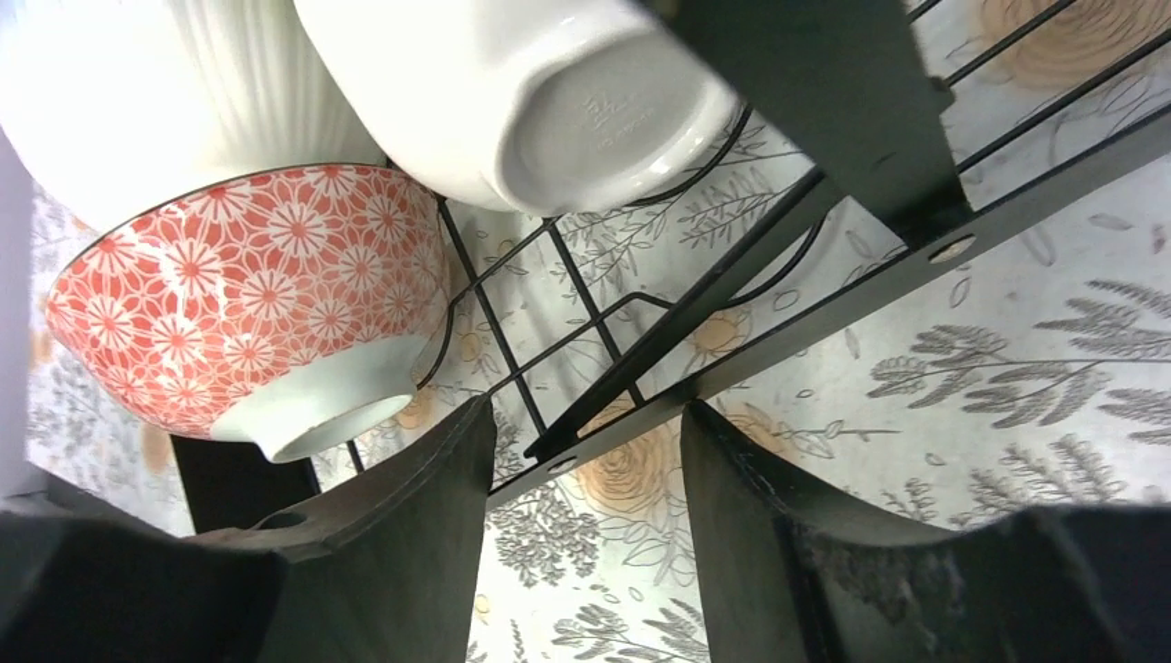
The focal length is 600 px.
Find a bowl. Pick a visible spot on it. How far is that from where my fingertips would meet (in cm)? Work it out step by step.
Where the fingertips would meet: pixel (587, 412), depth ≈ 14.9 cm
Bowl: pixel (250, 311), depth ≈ 15.0 cm
Forward = object depth - fingertip depth = 15.0 - 14.9 = 0.1 cm
Right of the fingertips ≈ -8.5 cm
Down from the fingertips ≈ -2.5 cm
Total distance = √(forward² + right² + down²) = √(0.1² + (-8.5)² + (-2.5)²) = 8.9 cm
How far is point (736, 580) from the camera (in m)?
0.087
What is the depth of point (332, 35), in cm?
12.1
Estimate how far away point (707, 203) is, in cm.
18.6
